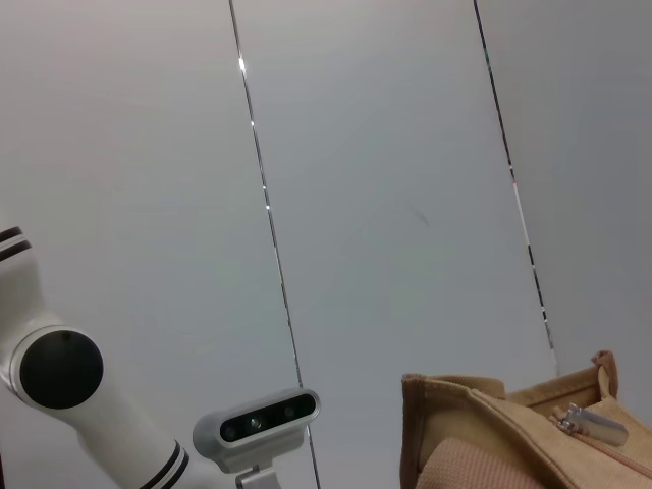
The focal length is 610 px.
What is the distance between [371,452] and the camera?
0.918 meters

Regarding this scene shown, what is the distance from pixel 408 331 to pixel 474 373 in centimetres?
12.7

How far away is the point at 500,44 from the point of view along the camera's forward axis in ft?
3.334

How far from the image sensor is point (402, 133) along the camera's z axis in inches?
38.81

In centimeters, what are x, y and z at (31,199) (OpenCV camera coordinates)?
(-40.1, -6.2, 82.9)

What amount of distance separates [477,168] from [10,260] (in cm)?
73.3

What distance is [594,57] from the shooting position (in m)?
0.867

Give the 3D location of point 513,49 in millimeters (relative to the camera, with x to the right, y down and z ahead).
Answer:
(290, -314, 993)

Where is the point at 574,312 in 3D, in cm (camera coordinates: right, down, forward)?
(37.5, 10.3, 96.5)

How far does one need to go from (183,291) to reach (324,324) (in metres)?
0.210

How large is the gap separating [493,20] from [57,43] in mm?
670

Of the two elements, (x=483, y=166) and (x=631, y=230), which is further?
(x=483, y=166)

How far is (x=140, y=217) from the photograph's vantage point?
866 mm

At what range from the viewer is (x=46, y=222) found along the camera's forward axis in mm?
832

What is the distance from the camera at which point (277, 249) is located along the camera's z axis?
91.5 cm

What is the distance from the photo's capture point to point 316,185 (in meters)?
0.940

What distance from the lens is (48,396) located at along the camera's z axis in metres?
0.476

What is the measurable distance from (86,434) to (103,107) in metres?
0.516

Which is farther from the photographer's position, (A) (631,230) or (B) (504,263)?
(B) (504,263)

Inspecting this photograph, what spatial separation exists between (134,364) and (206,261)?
0.169 meters
